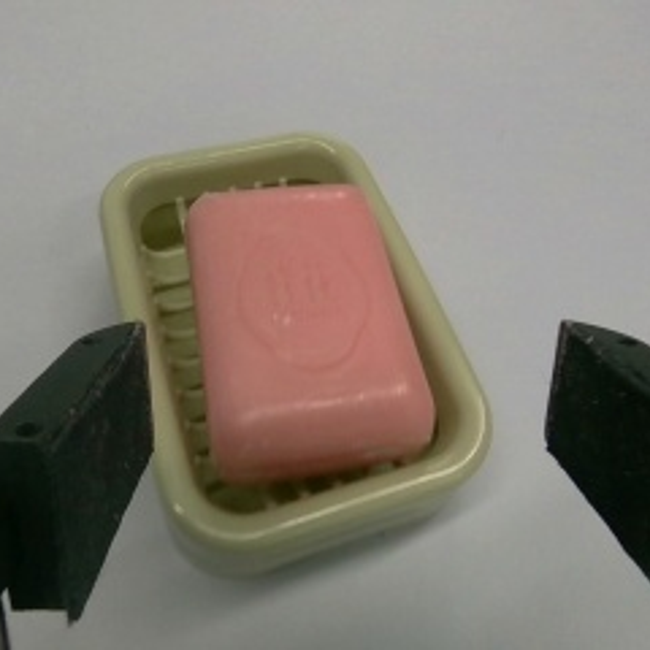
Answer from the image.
To head to the pale green slatted soap dish at pixel (245, 529), should the pink soap bar move down or up in the image?
down
Is the pink soap bar narrow enough for a parallel gripper with a 0.07 m stroke? Return a boolean.
true
